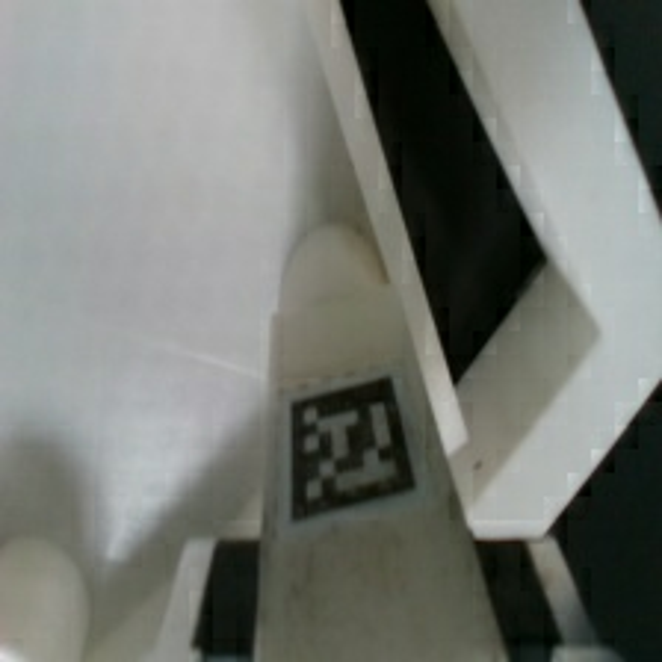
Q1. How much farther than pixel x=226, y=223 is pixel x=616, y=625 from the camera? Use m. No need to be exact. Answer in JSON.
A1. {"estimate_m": 0.07}

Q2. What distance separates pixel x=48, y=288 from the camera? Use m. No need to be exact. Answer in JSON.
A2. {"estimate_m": 0.12}

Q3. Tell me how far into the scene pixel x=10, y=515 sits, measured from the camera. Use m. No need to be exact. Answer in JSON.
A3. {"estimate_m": 0.14}

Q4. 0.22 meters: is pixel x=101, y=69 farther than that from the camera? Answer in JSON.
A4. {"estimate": false}

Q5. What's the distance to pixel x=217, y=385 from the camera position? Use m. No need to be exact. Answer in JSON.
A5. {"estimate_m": 0.13}

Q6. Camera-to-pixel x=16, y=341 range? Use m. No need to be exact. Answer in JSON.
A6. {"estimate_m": 0.12}

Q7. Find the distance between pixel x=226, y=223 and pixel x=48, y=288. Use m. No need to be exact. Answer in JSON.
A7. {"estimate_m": 0.05}

